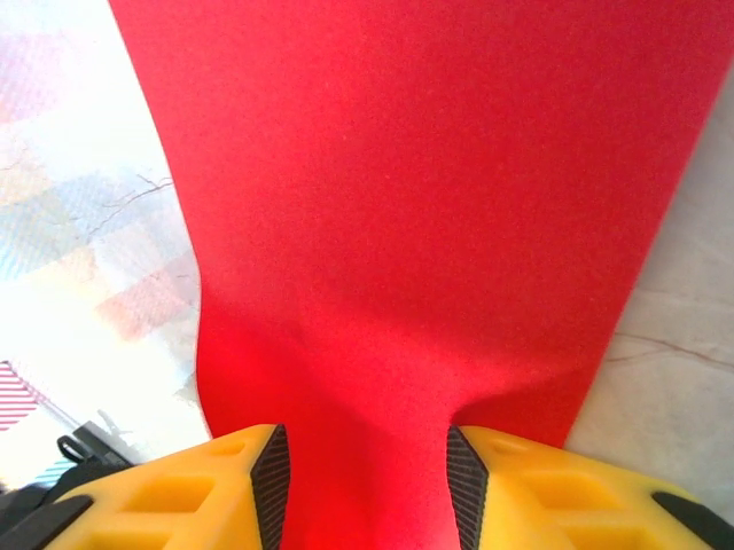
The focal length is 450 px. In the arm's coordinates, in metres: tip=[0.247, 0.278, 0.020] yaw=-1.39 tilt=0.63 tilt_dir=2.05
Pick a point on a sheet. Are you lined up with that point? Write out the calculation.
Sheet: pixel (424, 206)
Spot straight below the gripper: (391, 416)
Offset right in the image ~ 0.003 m
Offset up in the image ~ 0.051 m
Image right, in the arm's axes = (cos(yaw), sin(yaw)) = (cos(-1.39), sin(-1.39)) = (0.180, -0.984)
Image up, in the arm's axes = (-sin(yaw), cos(yaw)) = (0.984, 0.180)
Move = offset right * image right + offset up * image up = 0.003 * (0.180, -0.984) + 0.051 * (0.984, 0.180) = (0.051, 0.006) m
New position = tip + move = (0.247, 0.278) + (0.051, 0.006) = (0.298, 0.284) m
Distance to move = sqrt(0.051**2 + 0.006**2) = 0.051 m
Lined up (within 0.02 m)? 0.051 >= 0.02, so no
